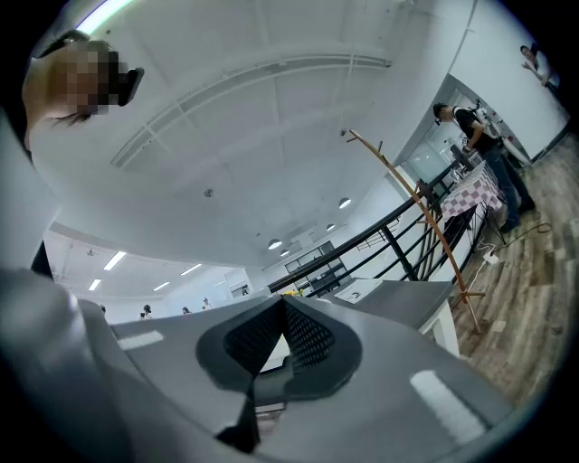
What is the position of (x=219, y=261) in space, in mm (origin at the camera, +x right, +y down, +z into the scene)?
(-1809, 884, 3468)

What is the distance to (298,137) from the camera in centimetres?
285.1

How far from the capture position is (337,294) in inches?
29.97

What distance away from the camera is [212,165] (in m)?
2.48

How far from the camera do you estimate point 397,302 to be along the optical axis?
13.09 inches

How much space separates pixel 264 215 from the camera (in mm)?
4867

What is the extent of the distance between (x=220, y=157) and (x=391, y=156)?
14.078 ft

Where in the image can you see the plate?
(275, 355)

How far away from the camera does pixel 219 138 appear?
210.2 cm

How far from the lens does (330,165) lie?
412.4 cm

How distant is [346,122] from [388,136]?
1.18 meters

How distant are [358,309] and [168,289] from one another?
6939 millimetres

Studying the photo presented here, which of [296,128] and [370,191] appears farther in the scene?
[370,191]

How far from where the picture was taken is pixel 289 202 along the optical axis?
4.89m

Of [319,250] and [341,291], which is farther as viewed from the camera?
[319,250]

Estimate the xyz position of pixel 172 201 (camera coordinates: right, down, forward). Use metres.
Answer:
(-2.402, -0.597, 2.385)

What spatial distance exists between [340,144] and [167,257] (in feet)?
16.39

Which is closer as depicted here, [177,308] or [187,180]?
[187,180]
